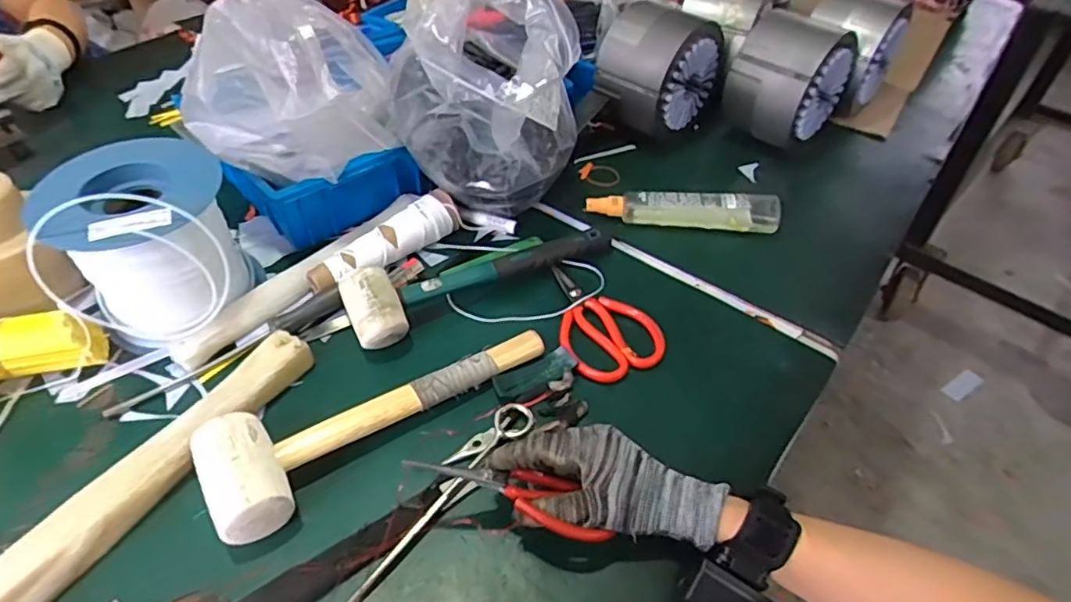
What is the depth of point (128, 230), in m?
0.495
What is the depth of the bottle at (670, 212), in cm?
71.4
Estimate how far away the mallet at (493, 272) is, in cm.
62.7
